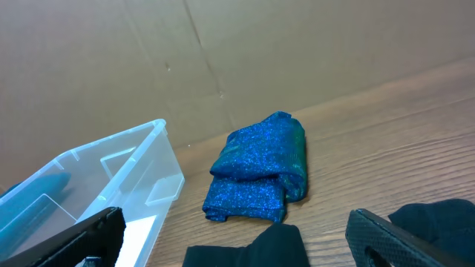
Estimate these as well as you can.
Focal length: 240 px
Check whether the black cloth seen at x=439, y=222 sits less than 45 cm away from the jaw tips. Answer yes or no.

Yes

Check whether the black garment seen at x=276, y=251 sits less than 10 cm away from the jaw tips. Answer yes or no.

No

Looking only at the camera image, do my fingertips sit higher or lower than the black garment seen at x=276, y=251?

Higher

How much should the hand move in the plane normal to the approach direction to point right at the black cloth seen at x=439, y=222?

Right by 20.6 cm and down by 11.2 cm

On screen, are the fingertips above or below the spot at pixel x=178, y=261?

Above

